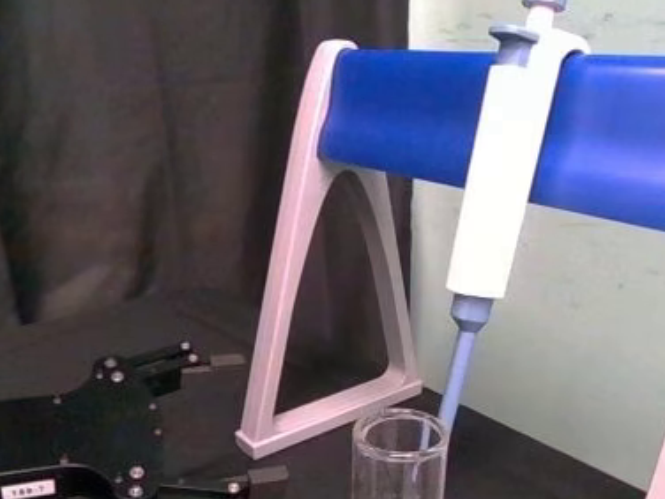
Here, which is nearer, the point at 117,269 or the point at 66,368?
the point at 66,368

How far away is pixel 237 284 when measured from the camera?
0.840 metres

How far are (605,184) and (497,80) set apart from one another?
6.4 cm

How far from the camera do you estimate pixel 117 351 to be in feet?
2.138

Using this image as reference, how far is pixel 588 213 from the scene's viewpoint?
0.308 meters

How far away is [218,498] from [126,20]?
0.541 meters

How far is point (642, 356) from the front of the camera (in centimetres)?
74.1

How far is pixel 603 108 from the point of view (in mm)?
305

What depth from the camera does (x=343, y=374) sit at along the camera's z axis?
2.003ft

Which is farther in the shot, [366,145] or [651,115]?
[366,145]

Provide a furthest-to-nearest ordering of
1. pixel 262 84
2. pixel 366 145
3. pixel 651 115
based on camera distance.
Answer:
pixel 262 84 → pixel 366 145 → pixel 651 115

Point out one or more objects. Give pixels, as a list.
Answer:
- long clear glass test tube (398, 498)

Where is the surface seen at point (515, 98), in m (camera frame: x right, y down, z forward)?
(0.078, -0.064, 0.305)

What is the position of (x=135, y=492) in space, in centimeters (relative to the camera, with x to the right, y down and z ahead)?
(-8.3, 10.2, 28.5)

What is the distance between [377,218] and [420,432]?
0.367 meters

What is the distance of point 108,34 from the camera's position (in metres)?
0.696

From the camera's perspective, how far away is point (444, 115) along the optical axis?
374 millimetres

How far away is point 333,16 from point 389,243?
382mm
